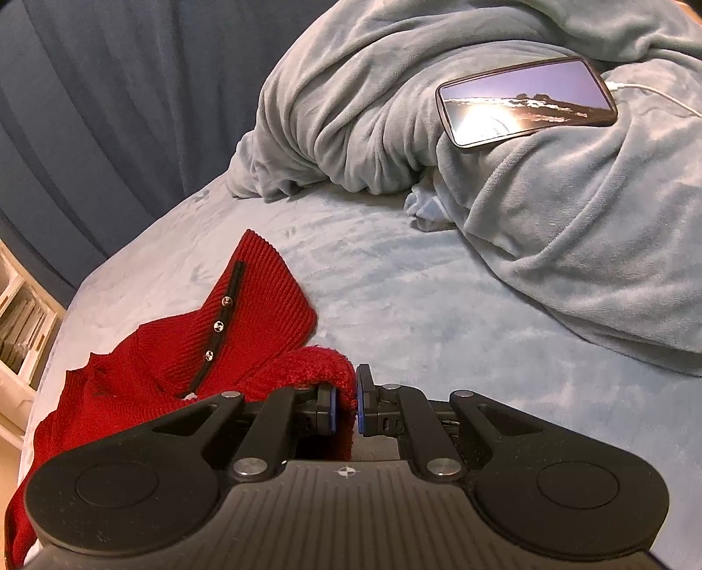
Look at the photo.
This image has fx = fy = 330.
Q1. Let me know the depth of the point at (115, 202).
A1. Estimated at 97.8 cm.

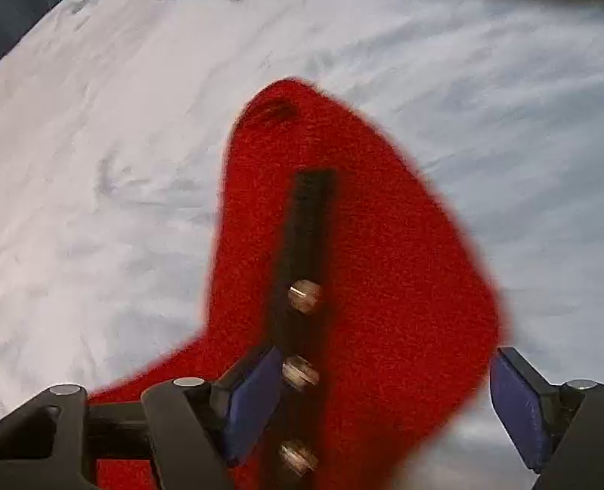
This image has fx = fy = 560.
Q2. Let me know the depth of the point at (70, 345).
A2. Estimated at 38.9 cm.

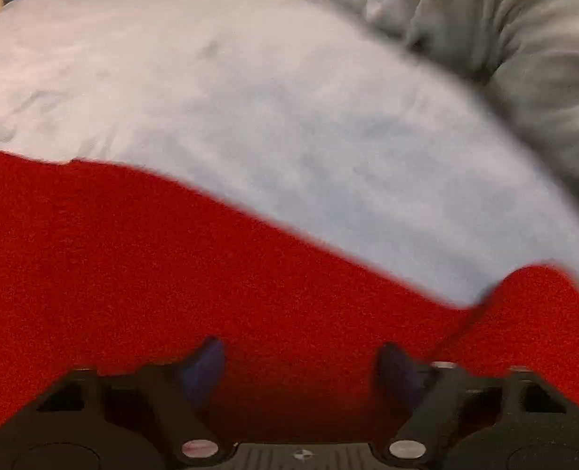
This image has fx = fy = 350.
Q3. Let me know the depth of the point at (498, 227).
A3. Estimated at 21.3 cm.

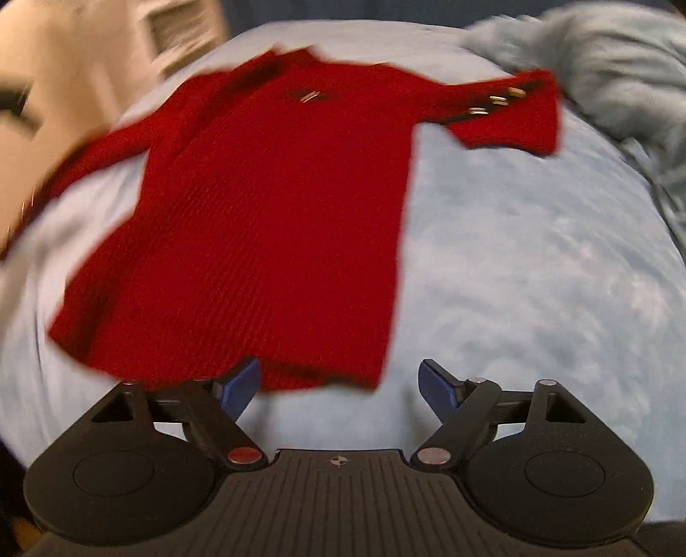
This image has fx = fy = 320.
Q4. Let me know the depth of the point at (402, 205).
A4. Estimated at 28.2 cm.

